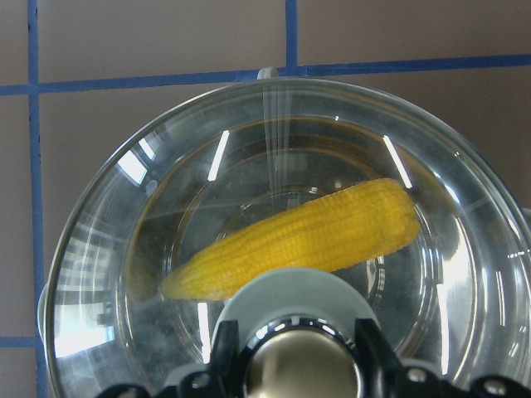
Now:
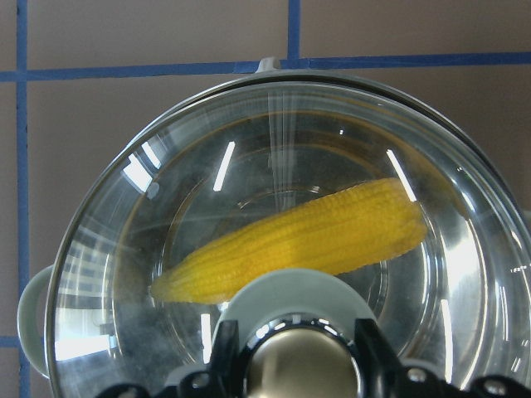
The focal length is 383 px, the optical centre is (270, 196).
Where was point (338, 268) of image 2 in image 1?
[336, 264]
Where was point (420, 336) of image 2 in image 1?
[417, 328]
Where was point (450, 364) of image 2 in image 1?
[446, 358]
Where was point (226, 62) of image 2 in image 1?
[227, 71]
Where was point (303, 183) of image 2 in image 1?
[302, 185]
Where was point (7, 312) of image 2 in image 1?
[23, 313]
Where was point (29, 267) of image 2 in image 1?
[44, 270]
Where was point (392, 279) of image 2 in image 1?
[388, 274]
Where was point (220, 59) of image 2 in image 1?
[221, 68]
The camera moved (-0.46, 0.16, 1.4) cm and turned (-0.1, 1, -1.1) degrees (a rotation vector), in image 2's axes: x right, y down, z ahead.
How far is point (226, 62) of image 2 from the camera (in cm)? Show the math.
Same point in image 1: (227, 71)
Lens distortion: small
With the camera's turn undone = (227, 71) rotated by (0.1, -1, 1.1) degrees = (223, 69)
Shift in y = 69 - 62 = 7 px, too small to triangulate
Depth: about 32.8 cm
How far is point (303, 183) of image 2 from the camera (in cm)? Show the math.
Same point in image 1: (302, 185)
Lens distortion: small
With the camera's turn undone = (302, 185) rotated by (0.1, -1, 1.1) degrees = (295, 185)
Shift in x = 295 - 303 = -8 px, too small to triangulate
Depth: about 25.5 cm
